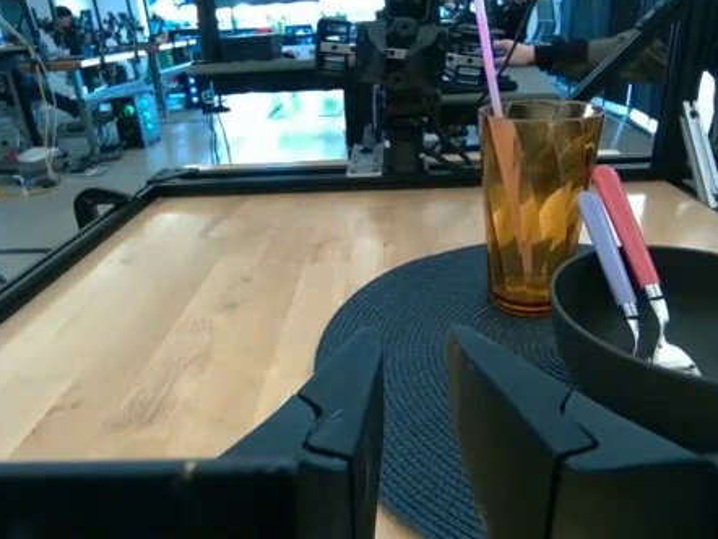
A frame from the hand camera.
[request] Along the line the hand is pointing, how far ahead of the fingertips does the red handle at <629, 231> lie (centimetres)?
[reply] 24.1 cm
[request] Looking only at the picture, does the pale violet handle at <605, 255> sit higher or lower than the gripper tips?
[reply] Higher
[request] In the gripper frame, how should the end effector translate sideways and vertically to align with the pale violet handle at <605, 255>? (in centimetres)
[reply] 14.9 cm right / 6.4 cm down
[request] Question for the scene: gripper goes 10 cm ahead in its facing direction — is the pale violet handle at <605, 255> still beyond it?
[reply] Yes
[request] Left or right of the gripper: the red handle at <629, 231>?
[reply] Right
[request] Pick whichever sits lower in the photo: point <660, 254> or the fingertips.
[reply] The fingertips
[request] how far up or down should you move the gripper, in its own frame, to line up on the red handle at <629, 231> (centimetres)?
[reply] 5.2 cm down
